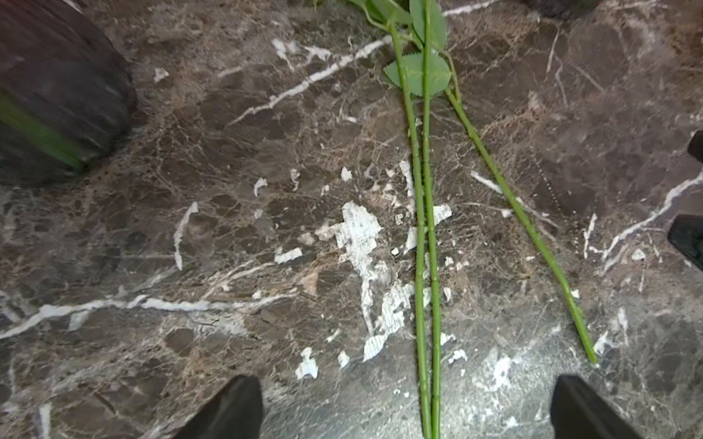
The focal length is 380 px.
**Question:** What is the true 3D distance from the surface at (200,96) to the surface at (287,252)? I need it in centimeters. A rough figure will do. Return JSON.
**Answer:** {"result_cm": 12}

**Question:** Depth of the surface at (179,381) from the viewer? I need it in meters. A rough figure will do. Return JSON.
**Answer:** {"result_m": 0.26}

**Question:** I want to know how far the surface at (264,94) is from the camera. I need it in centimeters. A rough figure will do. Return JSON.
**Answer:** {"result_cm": 29}

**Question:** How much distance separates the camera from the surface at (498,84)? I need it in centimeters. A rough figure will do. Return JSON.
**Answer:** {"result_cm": 30}

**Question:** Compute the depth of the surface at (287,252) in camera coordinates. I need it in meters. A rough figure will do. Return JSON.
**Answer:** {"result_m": 0.28}

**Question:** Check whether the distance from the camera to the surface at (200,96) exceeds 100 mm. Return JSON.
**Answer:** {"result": true}

